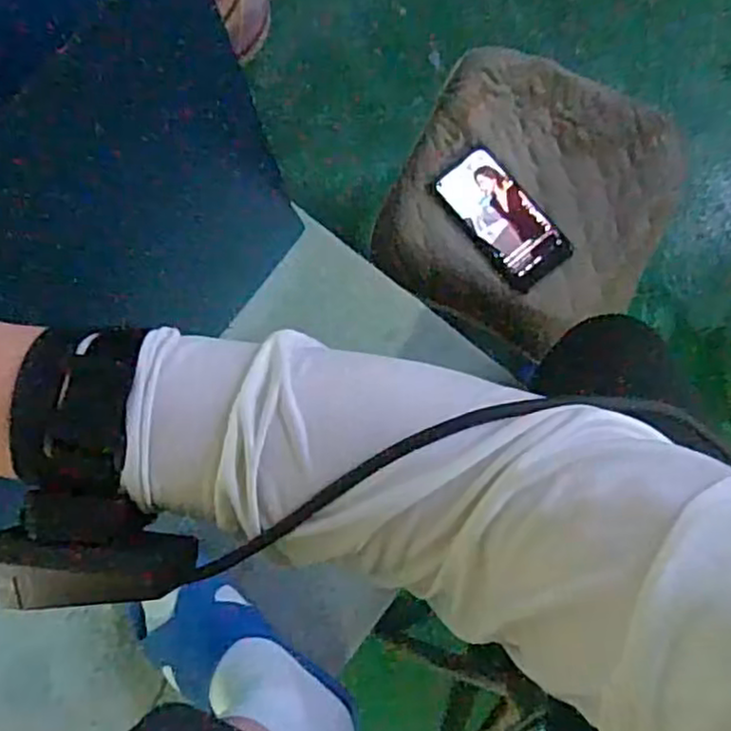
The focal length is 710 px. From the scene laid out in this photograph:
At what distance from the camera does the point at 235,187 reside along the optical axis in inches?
25.74

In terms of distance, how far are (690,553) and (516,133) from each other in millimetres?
724

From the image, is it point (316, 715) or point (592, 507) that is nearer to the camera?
point (592, 507)

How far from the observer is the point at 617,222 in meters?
0.814

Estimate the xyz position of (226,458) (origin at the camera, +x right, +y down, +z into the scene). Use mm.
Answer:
(-48, 32, 247)

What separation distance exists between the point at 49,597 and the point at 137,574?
0.031 metres

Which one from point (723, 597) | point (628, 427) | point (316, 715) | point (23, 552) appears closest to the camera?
point (723, 597)

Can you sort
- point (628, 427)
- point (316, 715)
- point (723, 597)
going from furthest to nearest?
point (316, 715)
point (628, 427)
point (723, 597)

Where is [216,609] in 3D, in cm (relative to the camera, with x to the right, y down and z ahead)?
(-13.7, 22.5, 65.3)

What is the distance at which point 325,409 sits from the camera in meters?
0.249

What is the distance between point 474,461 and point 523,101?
27.58 inches

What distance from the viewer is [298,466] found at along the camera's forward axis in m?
0.245

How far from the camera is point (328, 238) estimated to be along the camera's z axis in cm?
73.1

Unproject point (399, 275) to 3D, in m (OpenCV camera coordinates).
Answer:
(0.040, -0.105, 0.834)

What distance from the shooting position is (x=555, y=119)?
83.0 centimetres

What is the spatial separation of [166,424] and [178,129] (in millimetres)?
402

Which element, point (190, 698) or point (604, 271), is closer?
point (190, 698)

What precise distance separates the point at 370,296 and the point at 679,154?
42.3cm

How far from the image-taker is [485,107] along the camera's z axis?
825 mm

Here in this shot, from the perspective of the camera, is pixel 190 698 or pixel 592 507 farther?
pixel 190 698

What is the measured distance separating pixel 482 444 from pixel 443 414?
0.78 inches

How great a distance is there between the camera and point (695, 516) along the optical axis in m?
0.191

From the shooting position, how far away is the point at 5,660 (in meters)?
0.681
